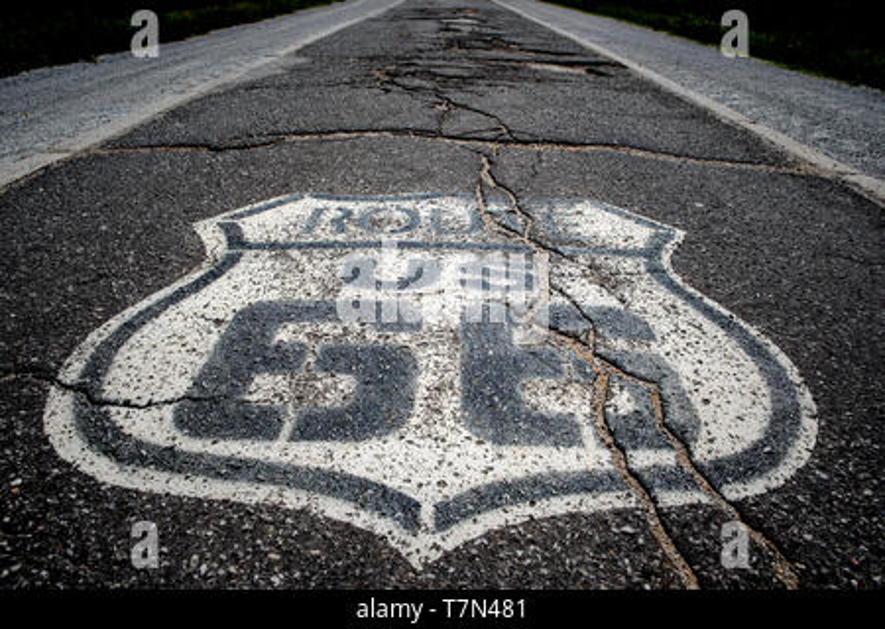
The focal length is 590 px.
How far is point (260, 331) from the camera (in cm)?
111.2
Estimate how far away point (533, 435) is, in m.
0.91
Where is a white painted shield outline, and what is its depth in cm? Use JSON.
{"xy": [388, 502], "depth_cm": 81.3}
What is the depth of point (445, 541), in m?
0.77
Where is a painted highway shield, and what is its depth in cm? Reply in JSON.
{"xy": [429, 372], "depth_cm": 102.9}
